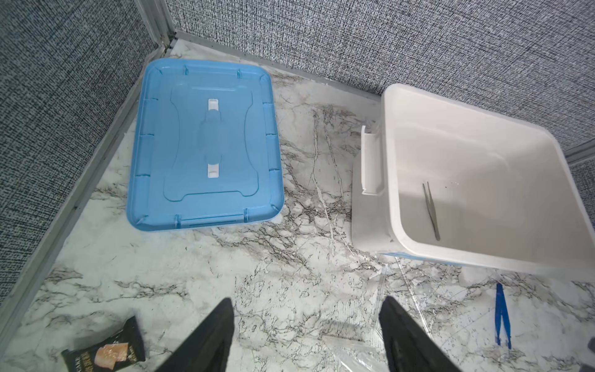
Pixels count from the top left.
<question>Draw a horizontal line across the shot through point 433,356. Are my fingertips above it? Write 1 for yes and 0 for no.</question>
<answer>1.</answer>
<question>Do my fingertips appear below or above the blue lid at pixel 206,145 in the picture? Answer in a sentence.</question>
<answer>In the picture, the fingertips are below the blue lid at pixel 206,145.</answer>
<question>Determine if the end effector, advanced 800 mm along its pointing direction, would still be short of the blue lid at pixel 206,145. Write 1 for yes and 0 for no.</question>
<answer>0</answer>
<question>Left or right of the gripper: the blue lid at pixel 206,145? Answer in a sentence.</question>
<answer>Relative to the gripper, the blue lid at pixel 206,145 is on the left.</answer>
